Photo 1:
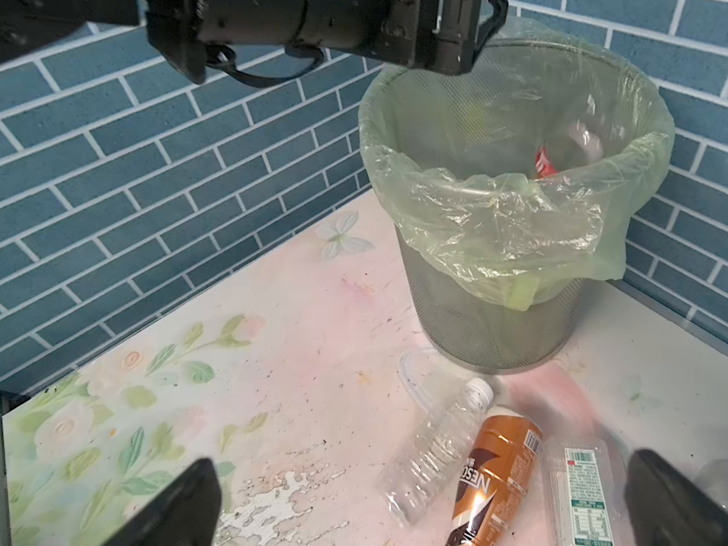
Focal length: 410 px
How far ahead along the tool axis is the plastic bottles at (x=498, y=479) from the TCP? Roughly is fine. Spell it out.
eighteen centimetres
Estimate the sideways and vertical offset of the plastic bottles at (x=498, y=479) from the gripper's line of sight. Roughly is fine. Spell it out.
right eight centimetres, down twenty-six centimetres
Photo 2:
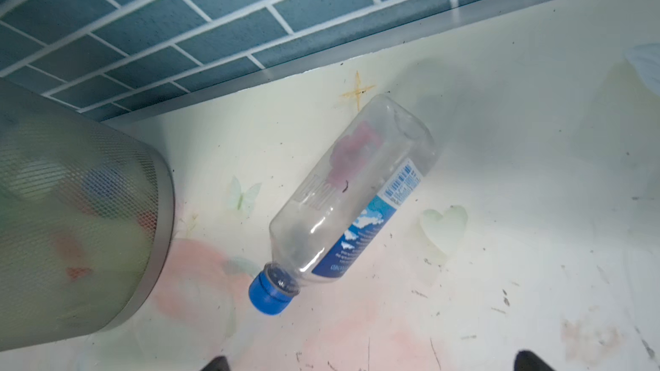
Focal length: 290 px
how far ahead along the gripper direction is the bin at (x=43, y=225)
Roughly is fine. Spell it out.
thirteen centimetres
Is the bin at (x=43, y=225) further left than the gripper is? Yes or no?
yes
